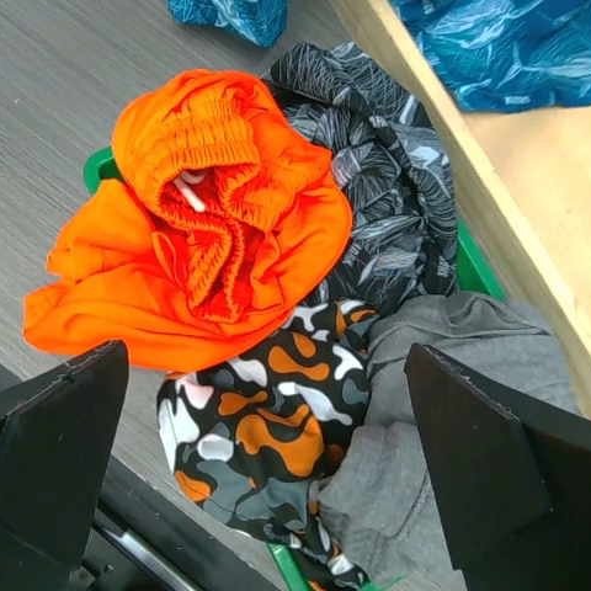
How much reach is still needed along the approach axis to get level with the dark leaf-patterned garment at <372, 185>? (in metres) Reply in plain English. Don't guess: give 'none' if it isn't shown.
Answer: 0.196 m from the fingertips.
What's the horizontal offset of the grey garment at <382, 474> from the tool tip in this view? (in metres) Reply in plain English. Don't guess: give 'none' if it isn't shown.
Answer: 0.062 m to the right to line up with the grey garment at <382, 474>.
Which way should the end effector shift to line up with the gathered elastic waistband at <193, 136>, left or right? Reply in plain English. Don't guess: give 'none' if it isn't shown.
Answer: Looks like left.
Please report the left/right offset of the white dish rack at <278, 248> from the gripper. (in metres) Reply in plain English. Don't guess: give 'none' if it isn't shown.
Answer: none
